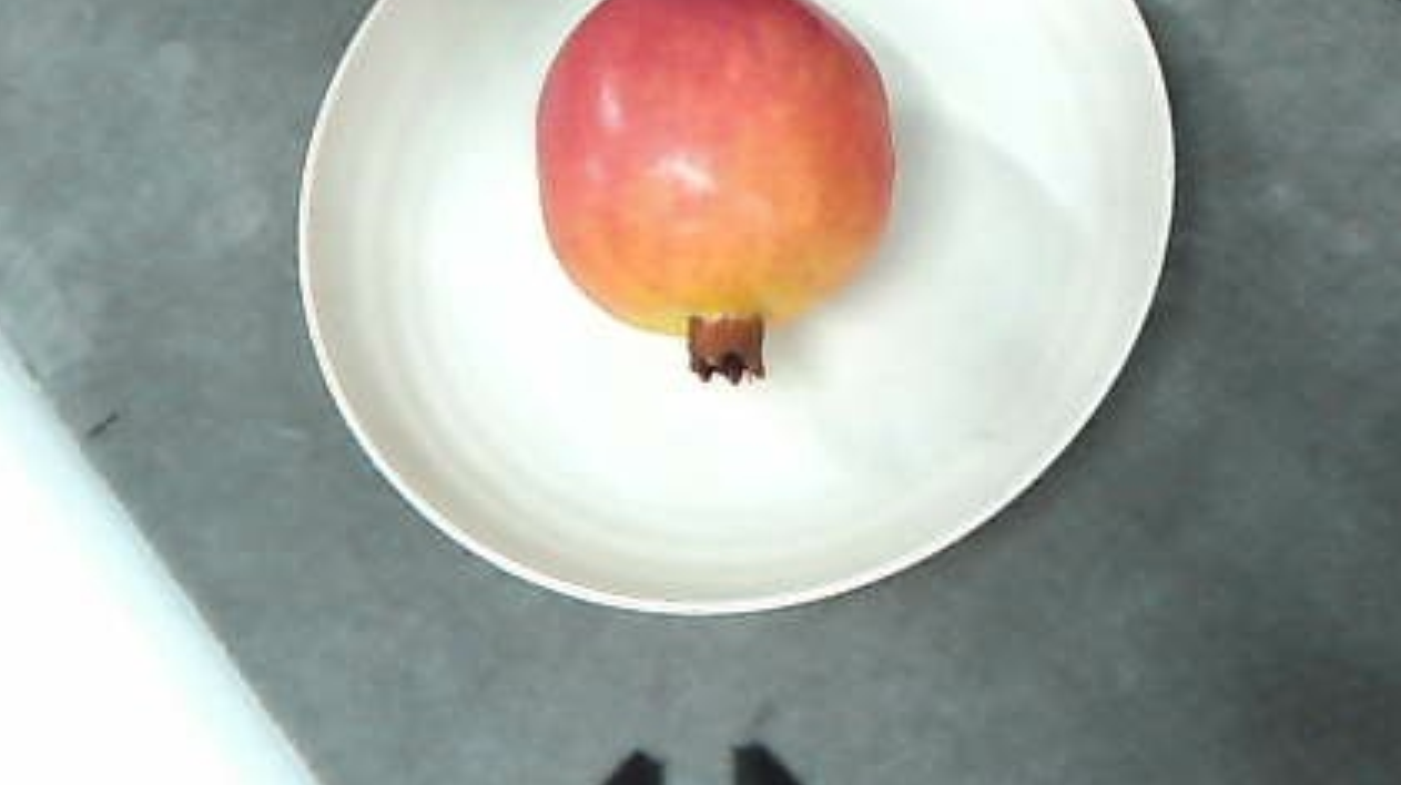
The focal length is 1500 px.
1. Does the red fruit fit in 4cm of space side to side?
No
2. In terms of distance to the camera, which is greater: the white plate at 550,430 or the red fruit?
The white plate
